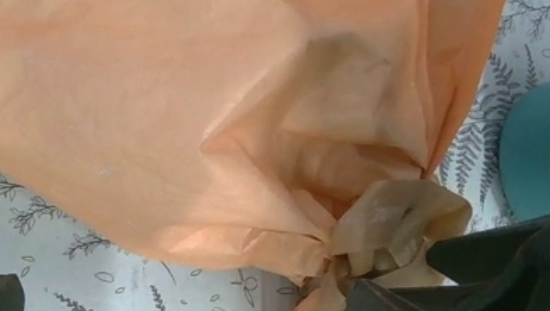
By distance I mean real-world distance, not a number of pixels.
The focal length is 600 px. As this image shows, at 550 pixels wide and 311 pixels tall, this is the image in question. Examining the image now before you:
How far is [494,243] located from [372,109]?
70mm

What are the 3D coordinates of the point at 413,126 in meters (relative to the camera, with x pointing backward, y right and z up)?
(-0.257, 0.055, 0.011)

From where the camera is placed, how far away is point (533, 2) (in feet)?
1.37

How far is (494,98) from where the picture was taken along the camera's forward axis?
0.39 meters

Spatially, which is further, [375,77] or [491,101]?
[491,101]

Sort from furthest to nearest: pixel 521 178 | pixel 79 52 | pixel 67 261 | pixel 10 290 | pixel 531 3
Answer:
pixel 531 3 > pixel 521 178 > pixel 67 261 > pixel 79 52 > pixel 10 290

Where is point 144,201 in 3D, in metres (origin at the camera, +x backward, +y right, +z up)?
(-0.208, -0.046, -0.016)

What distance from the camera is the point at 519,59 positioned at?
404 mm

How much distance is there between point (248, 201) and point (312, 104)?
0.04m

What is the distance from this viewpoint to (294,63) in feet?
0.71

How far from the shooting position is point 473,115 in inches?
14.86

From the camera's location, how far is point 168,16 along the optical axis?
0.21 metres

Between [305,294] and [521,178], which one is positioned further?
[521,178]

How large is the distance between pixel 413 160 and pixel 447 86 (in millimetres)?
34

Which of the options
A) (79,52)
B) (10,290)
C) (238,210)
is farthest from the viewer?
(238,210)

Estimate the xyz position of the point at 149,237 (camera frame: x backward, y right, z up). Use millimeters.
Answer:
(-223, -48, -31)

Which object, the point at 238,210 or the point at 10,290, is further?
the point at 238,210

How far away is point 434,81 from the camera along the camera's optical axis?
26.7 centimetres

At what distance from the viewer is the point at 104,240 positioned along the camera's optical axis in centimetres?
25.3

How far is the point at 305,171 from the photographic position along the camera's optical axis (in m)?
0.26

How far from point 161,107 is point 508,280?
116 millimetres

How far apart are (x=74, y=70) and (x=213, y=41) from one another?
4.8 cm
